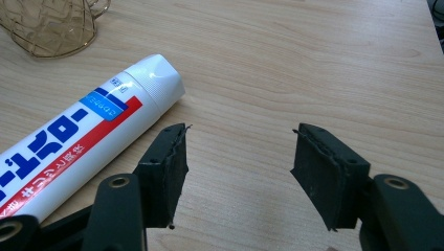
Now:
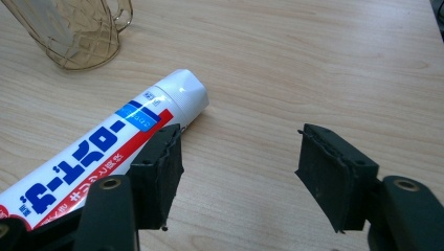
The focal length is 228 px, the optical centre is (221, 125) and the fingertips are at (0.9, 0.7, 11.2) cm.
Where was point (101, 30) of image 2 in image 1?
[73, 15]
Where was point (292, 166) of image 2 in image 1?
[274, 159]
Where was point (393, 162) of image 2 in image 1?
[381, 154]
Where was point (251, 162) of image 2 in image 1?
[229, 154]
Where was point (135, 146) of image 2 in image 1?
[99, 137]
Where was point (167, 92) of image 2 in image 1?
[135, 78]
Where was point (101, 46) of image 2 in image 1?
[73, 32]
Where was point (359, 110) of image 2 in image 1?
[347, 99]
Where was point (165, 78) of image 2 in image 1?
[136, 64]
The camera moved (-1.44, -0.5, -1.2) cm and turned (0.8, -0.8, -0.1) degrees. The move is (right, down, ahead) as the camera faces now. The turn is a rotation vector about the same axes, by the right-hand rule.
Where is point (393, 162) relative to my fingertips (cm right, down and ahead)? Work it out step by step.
Same point in image 1: (381, 154)
Lens distortion: small
With the camera's turn undone = (381, 154) rotated by (-0.8, 0.8, 0.1) degrees = (386, 158)
Parallax in x = 386 − 393 = -7 px, too small to triangulate
Depth ≈ 16.4 cm
Right of the camera = (x − centre x) × depth / focal length = (393 − 221) × 16.4 / 228 = 12.4 cm
Down from the camera = (y − centre y) × depth / focal length = (162 − 125) × 16.4 / 228 = 2.7 cm
Offset = (right, down, depth) − fingertips = (12.4, 2.7, 16.4) − (0.9, 0.7, 11.2) = (11.5, 2.0, 5.2) cm
Would the fingertips close on that exact spot? no
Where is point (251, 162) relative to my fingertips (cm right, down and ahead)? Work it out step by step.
Same point in image 1: (229, 154)
Lens distortion: small
With the camera's turn undone = (229, 154) rotated by (-0.8, 0.8, 0.1) degrees = (232, 157)
Parallax in x = 232 − 251 = -19 px
Pixels from centre = 232 − 221 = 11 px
Depth = (focal length × move right − pixels from centre × move ahead) / parallax = (228 × (-1.44) − 11 × (-1.2)) / (-19) = (-328.32 − (-13.2)) / (-19) = -315.12 / (-19) = 16.6 cm
Right of the camera = (x − centre x) × depth / focal length = (251 − 221) × 16.6 / 228 = 2.2 cm
Down from the camera = (y − centre y) × depth / focal length = (162 − 125) × 16.6 / 228 = 2.7 cm
Offset = (right, down, depth) − fingertips = (2.2, 2.7, 16.6) − (0.9, 0.7, 11.2) = (1.3, 2.0, 5.4) cm
Would the fingertips close on that exact spot? no
